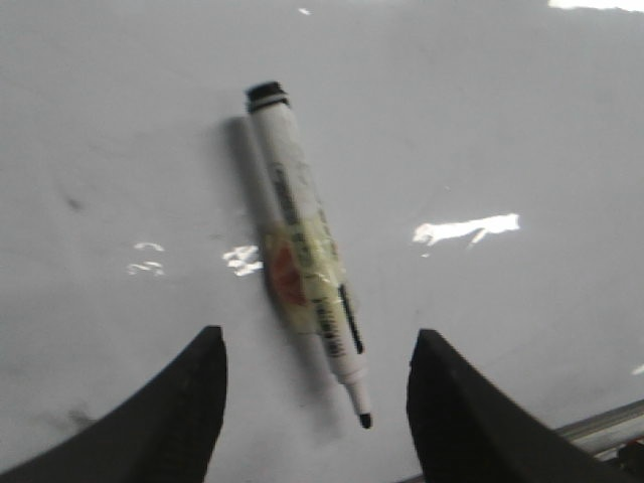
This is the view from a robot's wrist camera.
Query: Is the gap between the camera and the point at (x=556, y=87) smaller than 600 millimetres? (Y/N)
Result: Y
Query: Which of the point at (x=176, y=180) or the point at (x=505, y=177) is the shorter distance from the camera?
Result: point at (x=176, y=180)
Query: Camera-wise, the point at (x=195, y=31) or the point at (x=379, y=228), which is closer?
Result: point at (x=195, y=31)
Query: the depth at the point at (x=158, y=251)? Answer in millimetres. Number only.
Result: 183
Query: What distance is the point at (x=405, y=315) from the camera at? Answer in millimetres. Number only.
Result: 228
